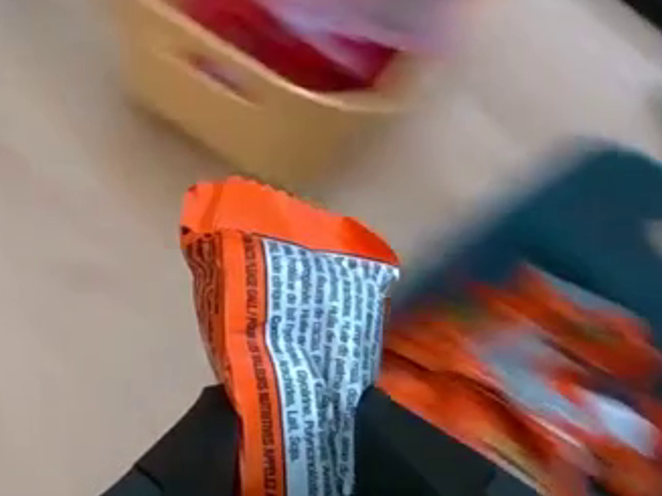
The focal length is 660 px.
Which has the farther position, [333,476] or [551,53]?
[551,53]

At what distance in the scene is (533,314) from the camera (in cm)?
29.3

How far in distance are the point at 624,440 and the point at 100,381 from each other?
0.212 meters

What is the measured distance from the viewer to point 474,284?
0.286 m

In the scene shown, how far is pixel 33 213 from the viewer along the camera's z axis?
0.912 feet

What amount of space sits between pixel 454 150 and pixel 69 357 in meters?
0.223

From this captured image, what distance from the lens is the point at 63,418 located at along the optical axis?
0.785 ft

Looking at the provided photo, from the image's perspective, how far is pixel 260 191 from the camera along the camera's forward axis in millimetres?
115

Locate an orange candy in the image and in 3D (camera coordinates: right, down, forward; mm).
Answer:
(292, 363), at (-6, 17, 97)

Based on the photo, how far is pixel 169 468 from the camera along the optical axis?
0.070 meters

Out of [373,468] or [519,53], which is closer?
[373,468]

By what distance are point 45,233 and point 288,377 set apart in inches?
8.56

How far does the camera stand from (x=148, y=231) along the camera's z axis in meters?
0.290

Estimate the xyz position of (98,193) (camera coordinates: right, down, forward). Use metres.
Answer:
(-0.106, -0.025, 0.292)

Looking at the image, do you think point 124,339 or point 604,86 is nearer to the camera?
point 124,339

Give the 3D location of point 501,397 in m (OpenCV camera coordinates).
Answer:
(0.062, 0.056, 0.254)

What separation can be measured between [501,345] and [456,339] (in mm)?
19

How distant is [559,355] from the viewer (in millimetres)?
287
